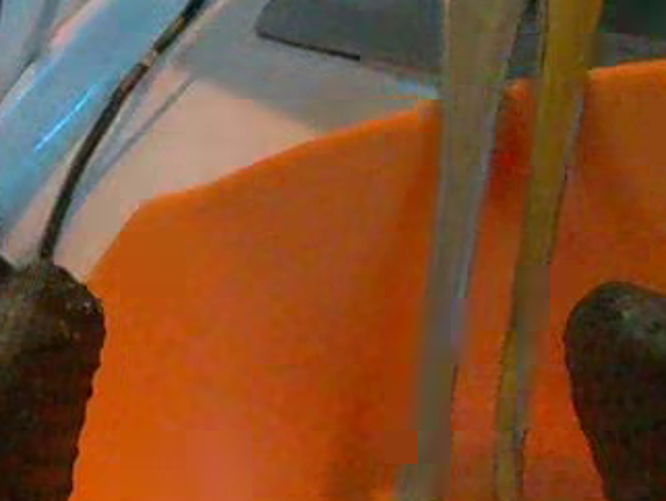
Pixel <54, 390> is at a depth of 8 centimeters.
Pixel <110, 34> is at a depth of 37 centimeters.
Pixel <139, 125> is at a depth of 35 centimeters.
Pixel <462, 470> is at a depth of 16 centimeters.
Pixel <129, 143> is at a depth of 35 centimeters.
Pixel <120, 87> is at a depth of 37 centimeters.
